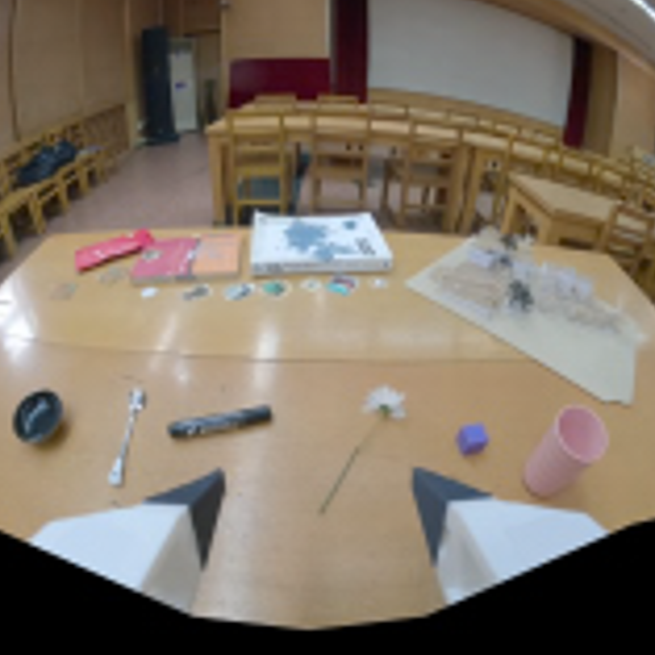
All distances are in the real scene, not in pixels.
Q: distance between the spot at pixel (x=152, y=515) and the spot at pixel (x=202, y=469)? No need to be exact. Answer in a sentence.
The 3D distance between the spot at pixel (x=152, y=515) and the spot at pixel (x=202, y=469) comes to 0.30 m.

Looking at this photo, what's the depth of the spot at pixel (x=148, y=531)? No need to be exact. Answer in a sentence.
In this image, the depth of the spot at pixel (x=148, y=531) is roughly 0.07 m.

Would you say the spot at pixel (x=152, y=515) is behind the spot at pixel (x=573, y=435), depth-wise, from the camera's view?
No.

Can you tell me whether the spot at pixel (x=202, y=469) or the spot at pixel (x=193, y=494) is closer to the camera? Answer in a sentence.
Between the spot at pixel (x=202, y=469) and the spot at pixel (x=193, y=494), the one closer to the camera is the spot at pixel (x=193, y=494).

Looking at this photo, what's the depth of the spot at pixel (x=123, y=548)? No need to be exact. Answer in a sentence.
The depth of the spot at pixel (x=123, y=548) is 0.06 m.

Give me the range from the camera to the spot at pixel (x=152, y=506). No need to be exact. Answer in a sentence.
The camera is separated from the spot at pixel (x=152, y=506) by 0.09 m.

